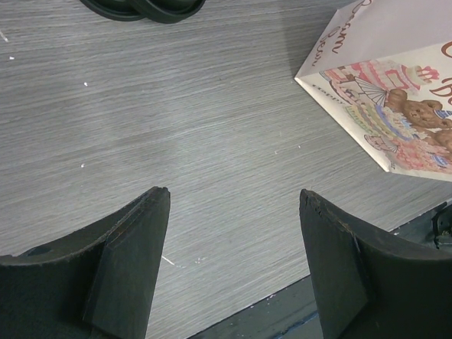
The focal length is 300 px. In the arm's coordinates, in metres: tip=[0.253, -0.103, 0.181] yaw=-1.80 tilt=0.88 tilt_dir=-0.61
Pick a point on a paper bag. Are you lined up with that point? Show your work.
Paper bag: pixel (395, 66)
Going straight down, the gripper lands at: (165, 163)
Gap right in the image ≈ 0.162 m
Gap up in the image ≈ 0.084 m
Image right, in the arm's axes = (cos(yaw), sin(yaw)) = (cos(-1.80), sin(-1.80)) = (-0.227, -0.974)
Image up, in the arm's axes = (-sin(yaw), cos(yaw)) = (0.974, -0.227)
Move = gap right × image right + gap up × image up = 0.162 × (-0.227, -0.974) + 0.084 × (0.974, -0.227) = (0.045, -0.177) m
New position = tip + move = (0.253, -0.103) + (0.045, -0.177) = (0.298, -0.280) m
Length of the move = √(0.045² + (-0.177)²) = 0.183 m
Lined up (within 0.02 m)? 0.183 ≥ 0.02, so no
